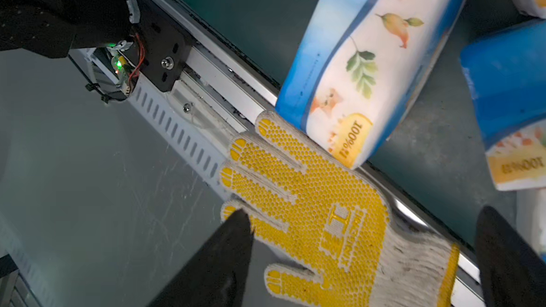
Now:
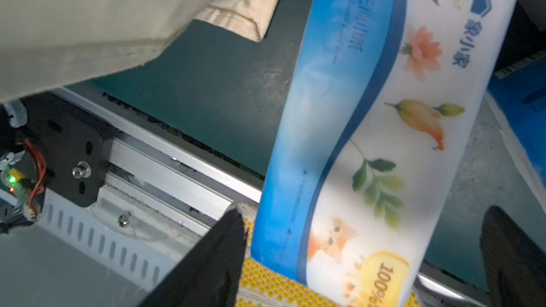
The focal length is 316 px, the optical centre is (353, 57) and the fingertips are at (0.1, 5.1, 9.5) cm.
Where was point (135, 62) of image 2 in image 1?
out of view
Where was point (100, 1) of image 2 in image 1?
out of view
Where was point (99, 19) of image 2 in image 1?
out of view
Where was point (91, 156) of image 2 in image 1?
[175, 54]
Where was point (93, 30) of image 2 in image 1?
out of view
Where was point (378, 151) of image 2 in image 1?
[366, 46]
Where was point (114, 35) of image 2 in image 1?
out of view
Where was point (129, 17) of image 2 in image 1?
out of view
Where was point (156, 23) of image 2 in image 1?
out of view
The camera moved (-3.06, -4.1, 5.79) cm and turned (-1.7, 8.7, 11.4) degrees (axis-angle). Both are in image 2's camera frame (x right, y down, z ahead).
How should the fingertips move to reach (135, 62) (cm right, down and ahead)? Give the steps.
Same point in image 1: out of view, so can't triangulate
Depth by eye ~ 11.6 cm
Right of the camera = (x - centre x) * depth / focal length = (135 - 353) * 11.6 / 316 = -8.0 cm
Down from the camera = (y - centre y) * depth / focal length = (62 - 57) * 11.6 / 316 = 0.2 cm
From the fingertips = (right, down, depth) - fingertips = (-8.0, 0.2, 11.6) - (0.1, 5.1, 9.5) = (-8.1, -4.9, 2.1) cm
If I closed now, would that point be between the fingertips? no
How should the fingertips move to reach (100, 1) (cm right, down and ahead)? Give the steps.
Same point in image 1: out of view, so can't triangulate
Depth by eye ~ 9.0 cm
Right of the camera = (x - centre x) * depth / focal length = (100 - 353) * 9.0 / 316 = -7.2 cm
Down from the camera = (y - centre y) * depth / focal length = (1 - 57) * 9.0 / 316 = -1.6 cm
From the fingertips = (right, down, depth) - fingertips = (-7.2, -1.6, 9.0) - (0.1, 5.1, 9.5) = (-7.3, -6.7, -0.5) cm
If I closed now, would that point be between the fingertips? no
